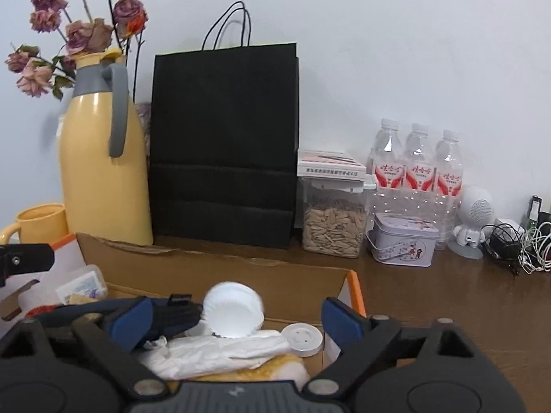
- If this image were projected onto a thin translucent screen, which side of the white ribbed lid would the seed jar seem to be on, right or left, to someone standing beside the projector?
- right
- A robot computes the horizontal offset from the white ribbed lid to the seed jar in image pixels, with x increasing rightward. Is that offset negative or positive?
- positive
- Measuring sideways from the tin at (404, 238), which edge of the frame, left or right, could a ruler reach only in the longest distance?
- left
